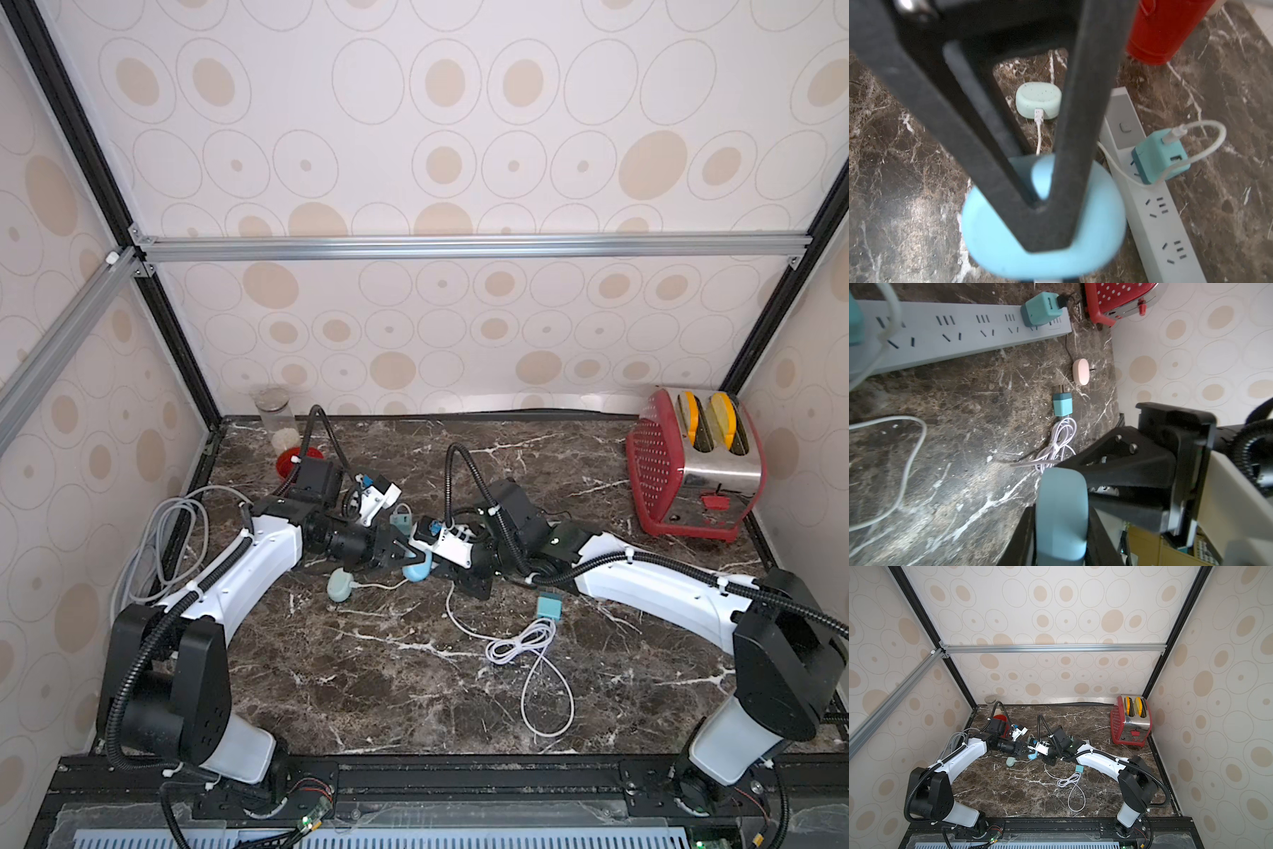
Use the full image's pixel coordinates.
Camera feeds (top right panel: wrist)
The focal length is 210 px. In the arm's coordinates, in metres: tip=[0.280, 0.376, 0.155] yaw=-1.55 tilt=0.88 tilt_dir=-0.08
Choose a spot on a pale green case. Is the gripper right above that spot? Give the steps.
Pale green case: at (1039, 101)
Going straight down, the gripper lands at: (1049, 279)
Offset right in the image ≈ -0.001 m
Offset up in the image ≈ 0.170 m
Image right, in the arm's axes = (cos(yaw), sin(yaw)) = (cos(-1.55), sin(-1.55)) = (0.021, -1.000)
Image up, in the arm's axes = (-sin(yaw), cos(yaw)) = (1.000, 0.021)
Move = offset right × image right + offset up × image up = -0.001 × (0.021, -1.000) + 0.170 × (1.000, 0.021) = (0.170, 0.005) m
Goal = tip + move = (0.280, 0.376) + (0.170, 0.005) = (0.450, 0.381) m
Length of the move = √(0.170² + 0.005²) = 0.170 m
Lined up (within 0.02 m)? 0.170 ≥ 0.02, so no
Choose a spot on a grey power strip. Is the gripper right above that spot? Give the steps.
Grey power strip: at (1169, 248)
Going straight down, the gripper lands at: (1049, 279)
Offset right in the image ≈ 0.133 m
Offset up in the image ≈ 0.018 m
Image right, in the arm's axes = (cos(yaw), sin(yaw)) = (cos(-1.55), sin(-1.55)) = (0.021, -1.000)
Image up, in the arm's axes = (-sin(yaw), cos(yaw)) = (1.000, 0.021)
Move = offset right × image right + offset up × image up = 0.133 × (0.021, -1.000) + 0.018 × (1.000, 0.021) = (0.021, -0.133) m
Goal = tip + move = (0.280, 0.376) + (0.021, -0.133) = (0.301, 0.243) m
Length of the move = √(0.021² + (-0.133)²) = 0.135 m
Lined up (within 0.02 m)? 0.135 ≥ 0.02, so no
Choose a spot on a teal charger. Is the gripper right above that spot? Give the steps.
Teal charger: at (1161, 160)
Going straight down, the gripper lands at: (1049, 279)
Offset right in the image ≈ 0.111 m
Offset up in the image ≈ 0.087 m
Image right, in the arm's axes = (cos(yaw), sin(yaw)) = (cos(-1.55), sin(-1.55)) = (0.021, -1.000)
Image up, in the arm's axes = (-sin(yaw), cos(yaw)) = (1.000, 0.021)
Move = offset right × image right + offset up × image up = 0.111 × (0.021, -1.000) + 0.087 × (1.000, 0.021) = (0.089, -0.109) m
Goal = tip + move = (0.280, 0.376) + (0.089, -0.109) = (0.369, 0.267) m
Length of the move = √(0.089² + (-0.109)²) = 0.141 m
Lined up (within 0.02 m)? 0.141 ≥ 0.02, so no
